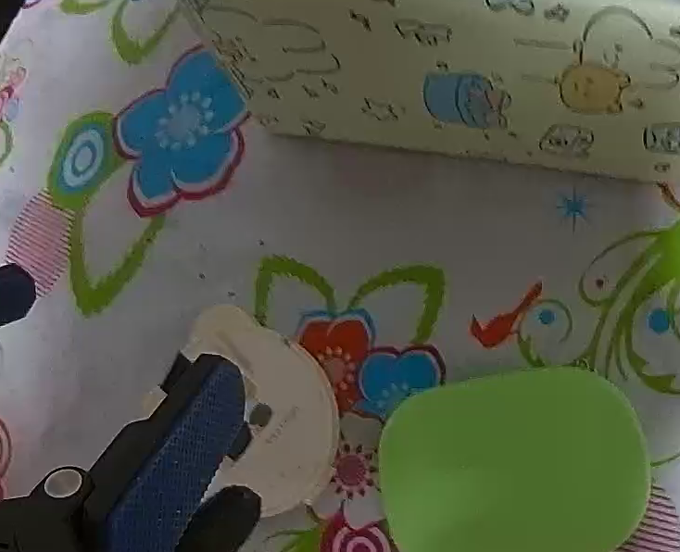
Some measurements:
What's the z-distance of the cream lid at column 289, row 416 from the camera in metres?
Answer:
0.203 meters
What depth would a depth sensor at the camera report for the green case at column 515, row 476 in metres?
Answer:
0.177 meters
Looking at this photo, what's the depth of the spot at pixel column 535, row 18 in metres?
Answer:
0.124 meters
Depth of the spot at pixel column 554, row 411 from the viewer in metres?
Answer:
0.179 meters
